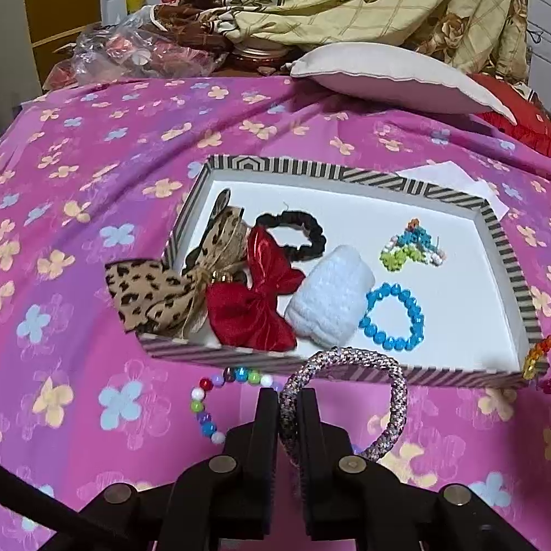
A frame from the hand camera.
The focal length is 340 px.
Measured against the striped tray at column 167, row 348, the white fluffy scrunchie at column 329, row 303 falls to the right in the image.
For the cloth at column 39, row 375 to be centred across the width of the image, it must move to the right.
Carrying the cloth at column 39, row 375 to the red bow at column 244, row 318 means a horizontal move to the right in the frame.
